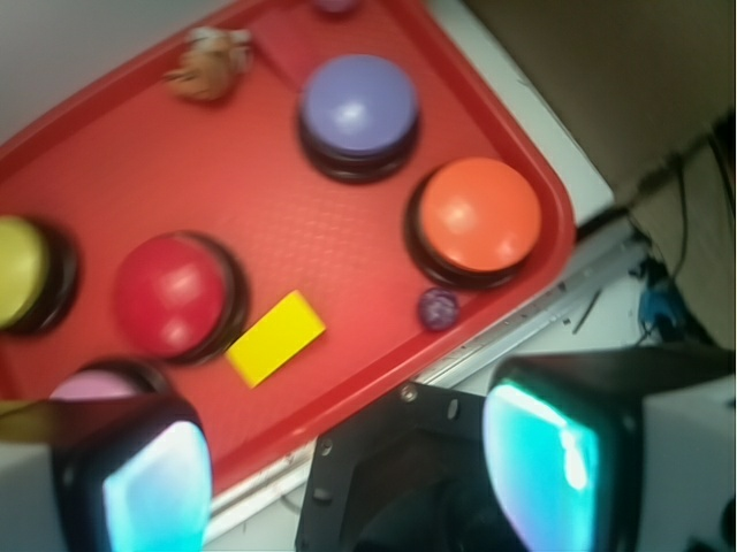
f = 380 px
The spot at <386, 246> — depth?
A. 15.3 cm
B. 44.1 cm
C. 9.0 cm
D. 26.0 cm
D
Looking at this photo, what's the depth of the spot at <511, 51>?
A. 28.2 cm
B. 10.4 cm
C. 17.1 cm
A
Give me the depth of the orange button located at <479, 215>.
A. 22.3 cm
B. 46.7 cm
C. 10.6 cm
A
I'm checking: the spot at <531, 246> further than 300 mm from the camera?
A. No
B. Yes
A
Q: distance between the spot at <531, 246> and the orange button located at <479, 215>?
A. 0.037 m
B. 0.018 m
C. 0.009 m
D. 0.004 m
A
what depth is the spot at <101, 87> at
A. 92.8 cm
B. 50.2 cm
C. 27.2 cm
C
